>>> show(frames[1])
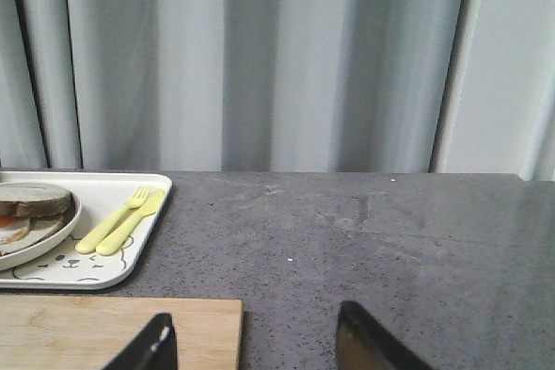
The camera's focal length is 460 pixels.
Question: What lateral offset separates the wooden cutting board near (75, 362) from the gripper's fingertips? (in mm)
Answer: Left: 135 millimeters.

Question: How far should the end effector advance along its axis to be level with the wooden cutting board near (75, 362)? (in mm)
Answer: Approx. 188 millimeters.

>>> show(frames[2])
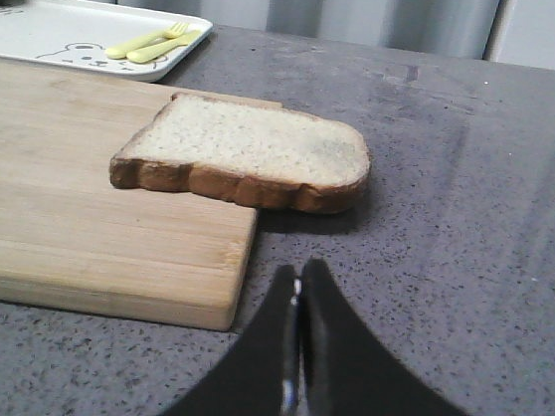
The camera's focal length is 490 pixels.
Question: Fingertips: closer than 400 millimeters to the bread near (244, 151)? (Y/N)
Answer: Y.

